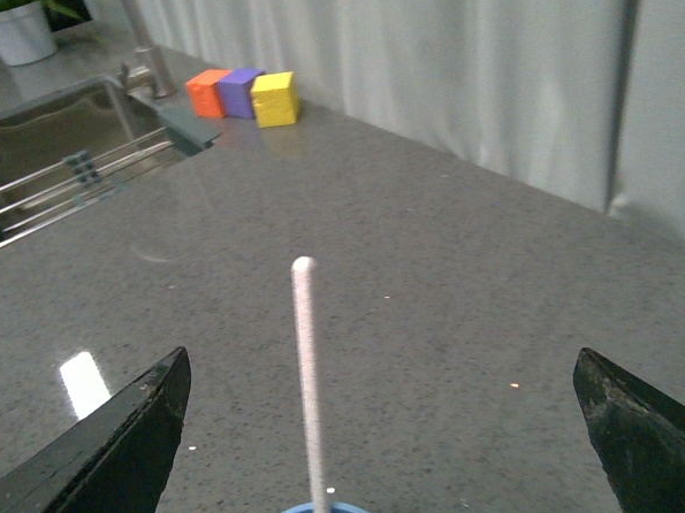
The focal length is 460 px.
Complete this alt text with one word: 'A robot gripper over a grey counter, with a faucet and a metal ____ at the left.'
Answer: sink
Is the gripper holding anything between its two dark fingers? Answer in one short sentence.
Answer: No, the gripper's fingers are apart and hold nothing.
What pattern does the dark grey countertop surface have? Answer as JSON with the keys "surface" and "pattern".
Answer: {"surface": "countertop", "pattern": "speckled"}
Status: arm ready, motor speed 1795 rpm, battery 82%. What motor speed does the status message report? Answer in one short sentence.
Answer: The motor speed is 1795 rpm.
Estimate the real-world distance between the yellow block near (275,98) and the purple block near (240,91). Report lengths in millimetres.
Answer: 80
